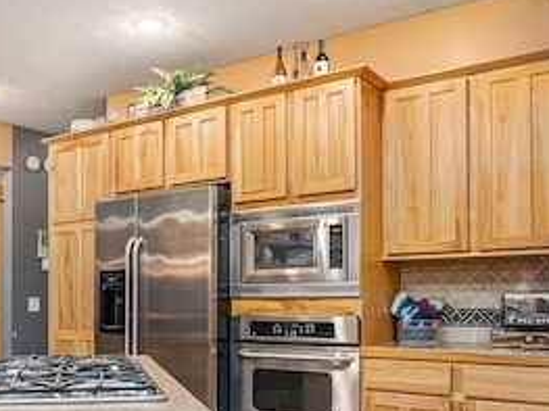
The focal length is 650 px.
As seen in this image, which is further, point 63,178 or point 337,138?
point 63,178

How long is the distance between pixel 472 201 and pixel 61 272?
2566 millimetres

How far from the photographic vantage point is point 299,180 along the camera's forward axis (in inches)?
142

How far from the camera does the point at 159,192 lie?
3.87m

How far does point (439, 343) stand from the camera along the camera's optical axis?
3607 mm

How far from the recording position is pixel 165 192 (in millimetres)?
3823

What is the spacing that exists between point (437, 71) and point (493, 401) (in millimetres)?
1696

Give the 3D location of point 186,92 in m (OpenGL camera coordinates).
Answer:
(-0.56, 0.68, -4.07)

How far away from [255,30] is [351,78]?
2.45 feet

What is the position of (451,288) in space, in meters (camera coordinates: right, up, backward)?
(0.93, -0.48, -3.77)

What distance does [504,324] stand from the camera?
348 centimetres

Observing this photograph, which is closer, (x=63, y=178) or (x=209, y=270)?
(x=209, y=270)

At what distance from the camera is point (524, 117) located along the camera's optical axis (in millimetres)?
3431

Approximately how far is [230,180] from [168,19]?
944 mm

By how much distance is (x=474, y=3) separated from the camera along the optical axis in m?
3.82

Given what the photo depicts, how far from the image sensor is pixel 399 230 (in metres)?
3.64

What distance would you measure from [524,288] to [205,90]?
2.07 metres

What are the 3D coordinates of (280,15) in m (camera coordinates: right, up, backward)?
(0.00, 1.01, -3.79)

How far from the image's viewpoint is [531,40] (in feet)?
12.1

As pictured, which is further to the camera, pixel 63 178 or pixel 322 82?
pixel 63 178

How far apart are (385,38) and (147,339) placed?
7.15 feet
